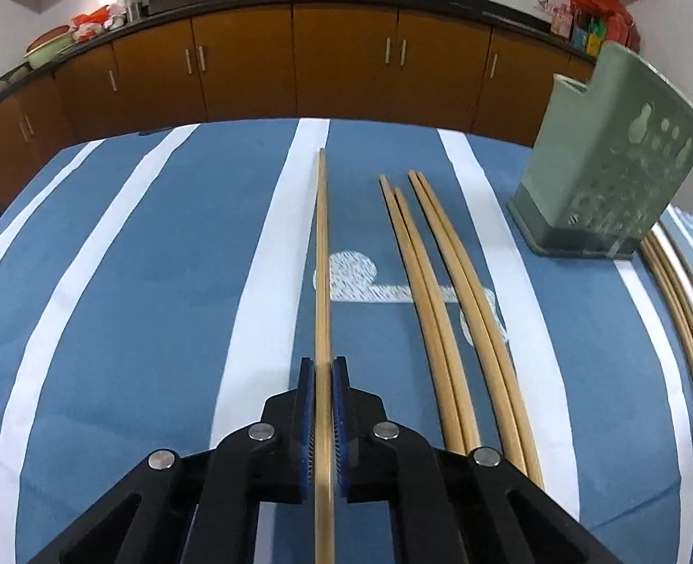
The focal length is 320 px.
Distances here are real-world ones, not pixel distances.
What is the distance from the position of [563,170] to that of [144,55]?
4.685 feet

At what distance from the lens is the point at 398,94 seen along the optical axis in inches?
44.75

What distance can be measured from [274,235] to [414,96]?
124.5cm

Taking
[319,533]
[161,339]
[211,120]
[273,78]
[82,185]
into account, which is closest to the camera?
[319,533]

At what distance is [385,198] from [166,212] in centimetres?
14.7

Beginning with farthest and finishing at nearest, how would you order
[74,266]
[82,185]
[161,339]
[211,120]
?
[211,120], [82,185], [74,266], [161,339]

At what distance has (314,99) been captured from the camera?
3.752ft

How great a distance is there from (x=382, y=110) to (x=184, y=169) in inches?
46.53

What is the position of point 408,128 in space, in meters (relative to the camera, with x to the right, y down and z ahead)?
(0.061, -0.146, 0.281)

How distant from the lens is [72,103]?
3.006 feet

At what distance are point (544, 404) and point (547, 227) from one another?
0.359ft

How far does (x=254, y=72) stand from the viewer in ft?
3.36

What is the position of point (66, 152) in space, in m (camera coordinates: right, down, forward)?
(-0.338, -0.163, 0.262)

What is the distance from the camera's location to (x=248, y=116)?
1.17m

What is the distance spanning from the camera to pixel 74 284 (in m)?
0.15

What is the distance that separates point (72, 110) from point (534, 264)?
1.78 meters

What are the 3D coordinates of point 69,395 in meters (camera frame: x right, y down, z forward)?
(-0.132, 0.055, 0.106)

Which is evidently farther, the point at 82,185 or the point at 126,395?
the point at 82,185

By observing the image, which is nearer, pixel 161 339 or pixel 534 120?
pixel 161 339

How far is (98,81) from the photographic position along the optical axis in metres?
0.88

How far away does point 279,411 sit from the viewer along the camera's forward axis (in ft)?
0.28

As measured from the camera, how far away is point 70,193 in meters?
0.21

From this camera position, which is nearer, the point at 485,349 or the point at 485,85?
the point at 485,349
